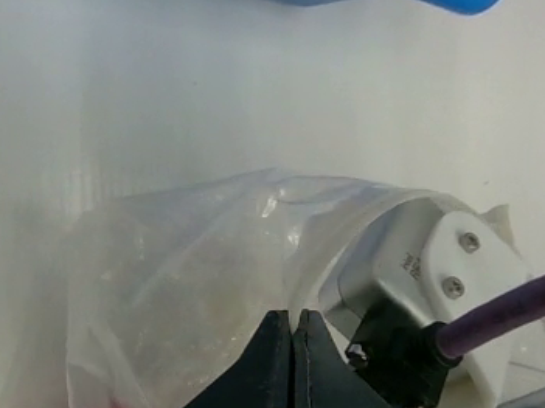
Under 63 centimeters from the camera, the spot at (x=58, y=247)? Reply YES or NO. YES
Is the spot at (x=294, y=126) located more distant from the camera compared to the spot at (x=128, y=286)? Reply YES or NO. YES
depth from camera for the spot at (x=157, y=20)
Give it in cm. Depth: 32.8 centimeters.
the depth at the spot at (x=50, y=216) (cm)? Somewhere near 29.0 centimeters.
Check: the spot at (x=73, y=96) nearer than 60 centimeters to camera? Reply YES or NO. YES
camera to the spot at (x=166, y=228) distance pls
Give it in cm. Approximately 32.4 centimeters.
